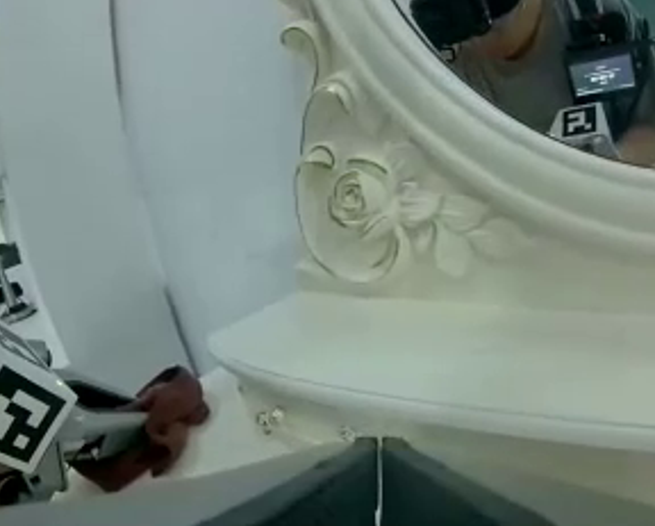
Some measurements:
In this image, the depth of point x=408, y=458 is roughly 9 centimetres.
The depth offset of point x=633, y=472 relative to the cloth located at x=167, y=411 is -16 centimetres.
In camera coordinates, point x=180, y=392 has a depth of 33 centimetres.
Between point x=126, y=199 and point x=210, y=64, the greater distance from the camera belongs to point x=126, y=199.
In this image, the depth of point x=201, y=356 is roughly 75 centimetres.
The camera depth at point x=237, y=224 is 50 centimetres.
